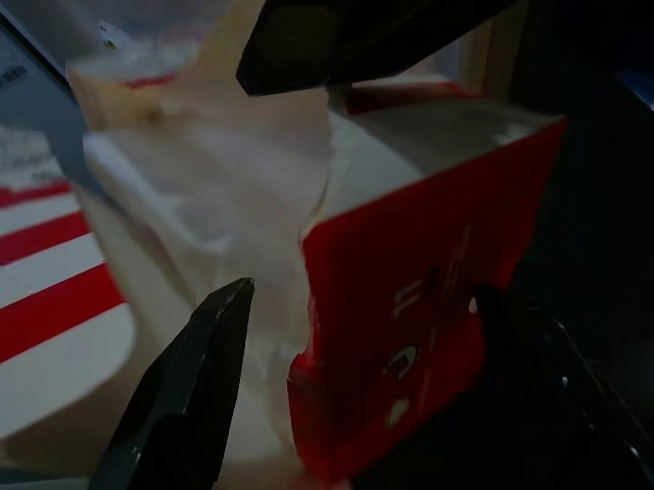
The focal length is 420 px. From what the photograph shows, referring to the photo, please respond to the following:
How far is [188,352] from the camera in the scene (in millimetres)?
76

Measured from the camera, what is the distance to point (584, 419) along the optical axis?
0.220ft

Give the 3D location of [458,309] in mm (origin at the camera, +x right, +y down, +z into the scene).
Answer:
(36, 19, 117)

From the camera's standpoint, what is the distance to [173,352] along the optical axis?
76 mm

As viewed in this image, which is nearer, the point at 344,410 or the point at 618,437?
the point at 618,437

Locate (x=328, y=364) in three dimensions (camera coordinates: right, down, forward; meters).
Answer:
(-0.001, 0.029, 0.097)

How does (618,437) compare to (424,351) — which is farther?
(424,351)

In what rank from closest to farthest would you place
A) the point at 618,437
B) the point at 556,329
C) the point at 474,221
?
the point at 618,437 < the point at 556,329 < the point at 474,221

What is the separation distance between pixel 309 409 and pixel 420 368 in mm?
36

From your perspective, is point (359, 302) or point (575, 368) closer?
point (575, 368)

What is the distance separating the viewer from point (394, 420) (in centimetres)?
11.4

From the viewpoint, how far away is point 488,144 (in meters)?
0.093

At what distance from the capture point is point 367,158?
9.0 cm

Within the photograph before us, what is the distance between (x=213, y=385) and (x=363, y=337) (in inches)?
1.53

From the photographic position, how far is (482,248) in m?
0.107

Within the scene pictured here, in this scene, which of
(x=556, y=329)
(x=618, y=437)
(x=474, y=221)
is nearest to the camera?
(x=618, y=437)

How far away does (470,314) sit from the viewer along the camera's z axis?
12.3 cm

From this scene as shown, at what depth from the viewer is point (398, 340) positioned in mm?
112

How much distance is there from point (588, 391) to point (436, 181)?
47 mm

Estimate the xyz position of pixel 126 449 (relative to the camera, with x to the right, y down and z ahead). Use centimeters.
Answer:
(-3.1, 3.2, 6.2)

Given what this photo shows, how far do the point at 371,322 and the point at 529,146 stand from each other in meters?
0.056

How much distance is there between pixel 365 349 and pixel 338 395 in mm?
16
